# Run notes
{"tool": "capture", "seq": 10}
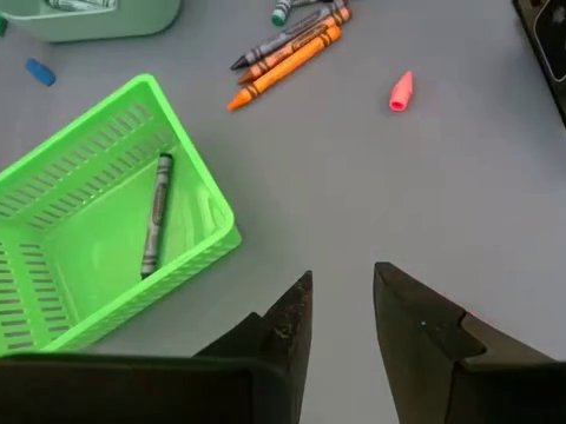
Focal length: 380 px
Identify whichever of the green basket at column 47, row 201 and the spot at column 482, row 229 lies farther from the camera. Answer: The green basket at column 47, row 201 is deeper.
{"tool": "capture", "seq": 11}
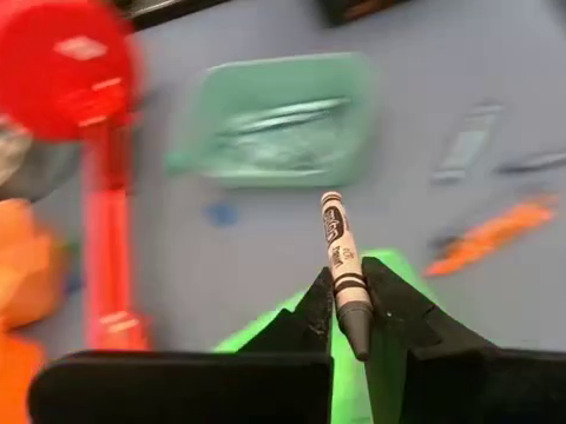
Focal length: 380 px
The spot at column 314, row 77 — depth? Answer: The camera is 335 millimetres from the spot at column 314, row 77.
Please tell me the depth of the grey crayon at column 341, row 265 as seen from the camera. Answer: Somewhere near 99 millimetres.
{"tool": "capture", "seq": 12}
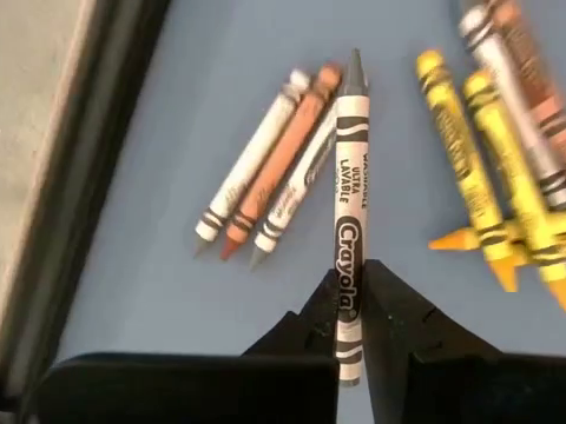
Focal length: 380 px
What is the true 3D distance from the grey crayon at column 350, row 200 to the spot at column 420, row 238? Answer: I'd say 66 millimetres.
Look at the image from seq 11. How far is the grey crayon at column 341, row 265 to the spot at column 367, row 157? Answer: Just about 250 millimetres.
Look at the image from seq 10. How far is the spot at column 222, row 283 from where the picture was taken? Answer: Approximately 236 millimetres.
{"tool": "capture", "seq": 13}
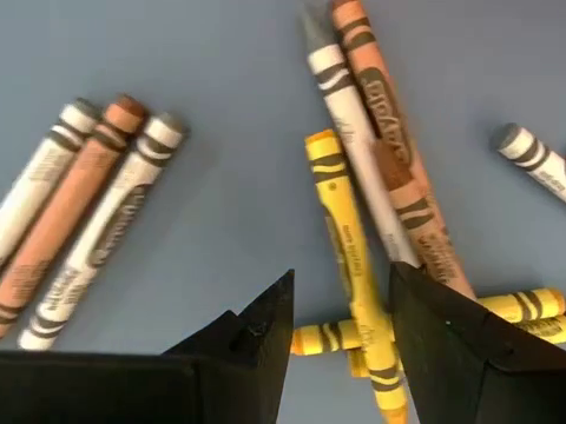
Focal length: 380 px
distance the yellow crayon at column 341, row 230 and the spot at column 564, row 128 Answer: 73 millimetres
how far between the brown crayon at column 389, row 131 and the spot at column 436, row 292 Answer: It's about 44 millimetres.
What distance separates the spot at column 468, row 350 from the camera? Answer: Looks like 61 millimetres.
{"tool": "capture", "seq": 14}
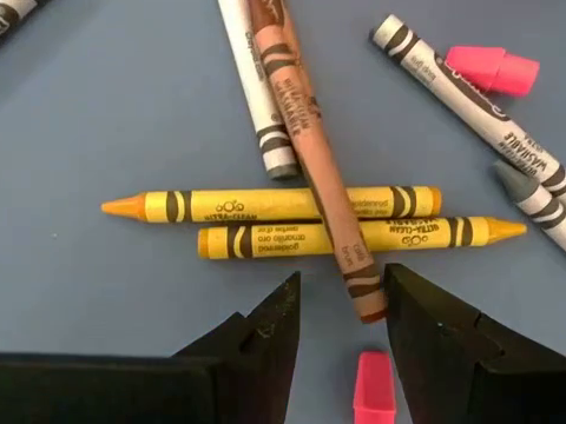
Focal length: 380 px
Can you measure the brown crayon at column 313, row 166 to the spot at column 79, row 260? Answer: About 69 millimetres apart.
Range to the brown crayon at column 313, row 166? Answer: It's about 96 millimetres away.
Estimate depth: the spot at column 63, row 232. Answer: Its depth is about 106 millimetres.
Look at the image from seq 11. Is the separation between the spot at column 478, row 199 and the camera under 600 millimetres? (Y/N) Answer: Y
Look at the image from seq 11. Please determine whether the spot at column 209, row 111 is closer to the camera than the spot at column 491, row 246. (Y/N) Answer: N
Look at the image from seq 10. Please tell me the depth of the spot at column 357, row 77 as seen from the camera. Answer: The spot at column 357, row 77 sits about 250 millimetres away.
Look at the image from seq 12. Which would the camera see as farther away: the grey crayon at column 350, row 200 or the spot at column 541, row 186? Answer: I'd go with the spot at column 541, row 186.
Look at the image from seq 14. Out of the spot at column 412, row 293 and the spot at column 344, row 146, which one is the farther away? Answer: The spot at column 344, row 146 is the farther one.
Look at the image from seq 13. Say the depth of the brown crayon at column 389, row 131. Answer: 101 millimetres.
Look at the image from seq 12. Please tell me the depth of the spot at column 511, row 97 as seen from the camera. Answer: About 132 millimetres.
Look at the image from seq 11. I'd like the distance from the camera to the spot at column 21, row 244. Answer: Somewhere near 327 millimetres.
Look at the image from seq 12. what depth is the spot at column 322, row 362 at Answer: It's about 36 millimetres away.
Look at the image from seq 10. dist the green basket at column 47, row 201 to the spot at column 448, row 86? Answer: Roughly 268 millimetres.
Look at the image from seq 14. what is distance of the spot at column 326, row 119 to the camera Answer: 112 millimetres.
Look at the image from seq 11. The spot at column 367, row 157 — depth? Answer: Approximately 334 millimetres.
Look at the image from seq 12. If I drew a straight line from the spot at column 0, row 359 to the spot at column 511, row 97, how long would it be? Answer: The distance is about 238 millimetres.
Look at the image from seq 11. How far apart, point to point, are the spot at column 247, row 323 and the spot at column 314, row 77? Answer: Estimated: 216 millimetres.
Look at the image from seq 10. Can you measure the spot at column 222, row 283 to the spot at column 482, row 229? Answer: approx 155 millimetres
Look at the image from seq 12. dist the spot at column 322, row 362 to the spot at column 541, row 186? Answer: Roughly 136 millimetres in a straight line.
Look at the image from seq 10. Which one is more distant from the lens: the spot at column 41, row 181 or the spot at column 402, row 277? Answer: The farther one is the spot at column 41, row 181.
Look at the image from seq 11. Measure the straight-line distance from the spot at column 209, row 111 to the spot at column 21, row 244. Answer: Straight line: 197 millimetres.
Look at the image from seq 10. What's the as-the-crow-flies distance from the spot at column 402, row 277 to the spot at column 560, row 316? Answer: approx 151 millimetres
